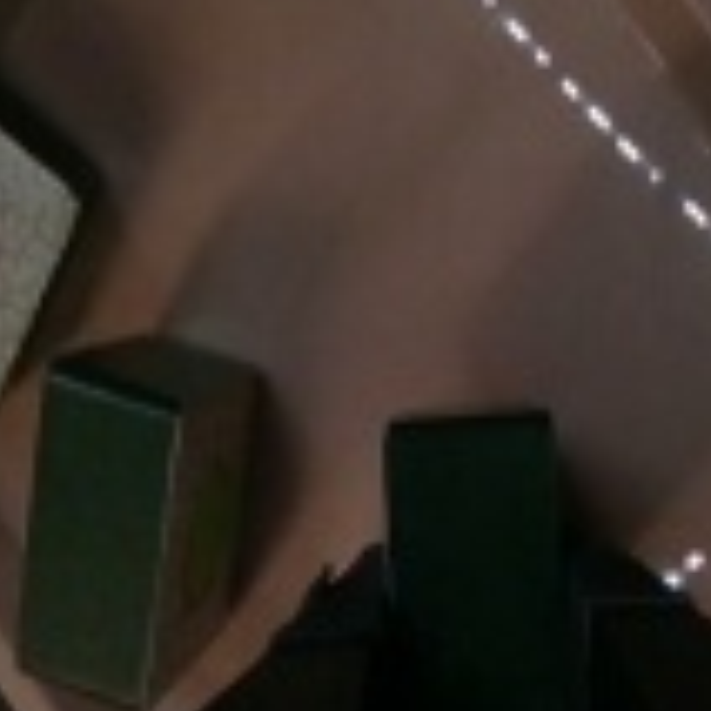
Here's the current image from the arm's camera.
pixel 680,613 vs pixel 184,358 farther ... Pixel 184,358.
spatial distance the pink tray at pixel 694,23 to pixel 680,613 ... 0.078 m.
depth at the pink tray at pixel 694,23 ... 0.158 m.
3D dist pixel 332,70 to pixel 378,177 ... 0.015 m.
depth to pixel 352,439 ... 0.180 m.
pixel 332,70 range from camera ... 0.177 m.
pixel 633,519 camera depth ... 0.172 m.
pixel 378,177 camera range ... 0.177 m.
